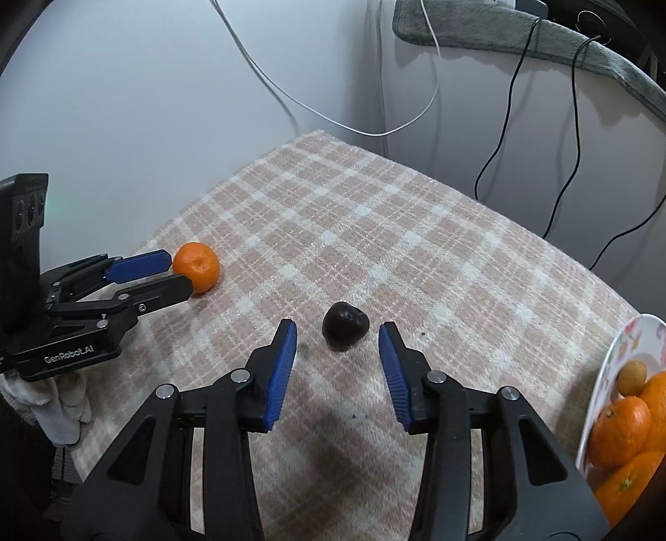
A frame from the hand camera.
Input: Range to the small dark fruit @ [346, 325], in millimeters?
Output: 130mm
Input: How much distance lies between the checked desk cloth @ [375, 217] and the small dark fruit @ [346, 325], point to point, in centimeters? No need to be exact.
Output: 10cm
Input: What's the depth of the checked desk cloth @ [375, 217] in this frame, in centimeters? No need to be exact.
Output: 20cm
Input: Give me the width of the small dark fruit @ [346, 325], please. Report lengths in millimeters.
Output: 26mm
